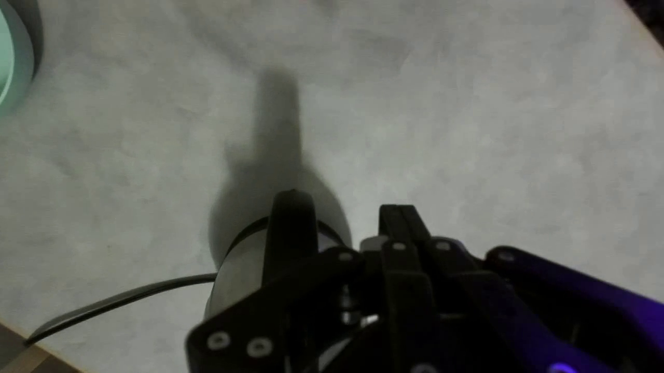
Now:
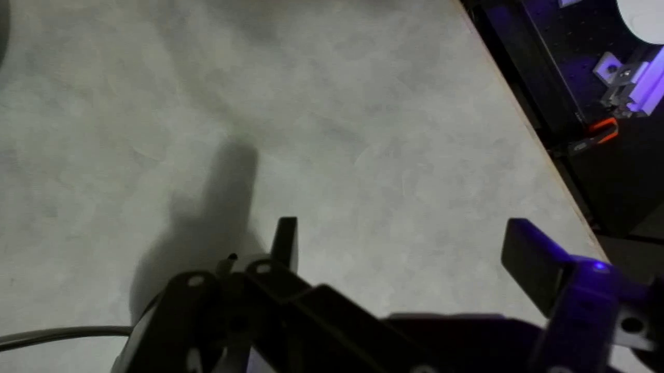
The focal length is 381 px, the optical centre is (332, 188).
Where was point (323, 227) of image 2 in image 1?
[379, 148]
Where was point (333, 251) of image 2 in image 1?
[394, 171]
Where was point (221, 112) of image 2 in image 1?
[251, 49]
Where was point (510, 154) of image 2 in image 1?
[583, 23]
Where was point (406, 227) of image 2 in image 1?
[470, 132]
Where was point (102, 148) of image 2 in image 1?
[151, 112]
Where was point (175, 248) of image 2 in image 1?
[239, 195]
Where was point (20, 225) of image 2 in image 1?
[102, 197]
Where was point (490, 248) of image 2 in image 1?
[571, 138]
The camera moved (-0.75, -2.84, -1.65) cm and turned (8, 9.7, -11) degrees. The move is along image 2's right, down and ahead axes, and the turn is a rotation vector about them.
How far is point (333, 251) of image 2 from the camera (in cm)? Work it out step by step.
In image 1: (394, 171)
Lens distortion: small
Corrected for the turn = (394, 171) rotated by (-8, -9.7, 11) degrees = (326, 230)
Parallax in y = 230 − 251 = -21 px
Pixels from centre = 230 − 188 = 42 px
Depth = (focal length × move down − pixels from centre × move ahead) / parallax = (381 × (-2.84) − 42 × (-1.65)) / (-21) = (-1082.04 − (-69.3)) / (-21) = -1012.74 / (-21) = 48.2 cm
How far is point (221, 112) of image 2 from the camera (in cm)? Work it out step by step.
In image 1: (251, 49)
Lens distortion: small
Corrected for the turn = (251, 49) rotated by (-8, -9.7, 11) degrees = (210, 83)
Parallax in y = 83 − 112 = -29 px
Pixels from centre = 83 − 188 = -105 px
Depth = (focal length × move down − pixels from centre × move ahead) / parallax = (381 × (-2.84) − (-105) × (-1.65)) / (-29) = (-1082.04 − 173.25) / (-29) = -1255.29 / (-29) = 43.3 cm
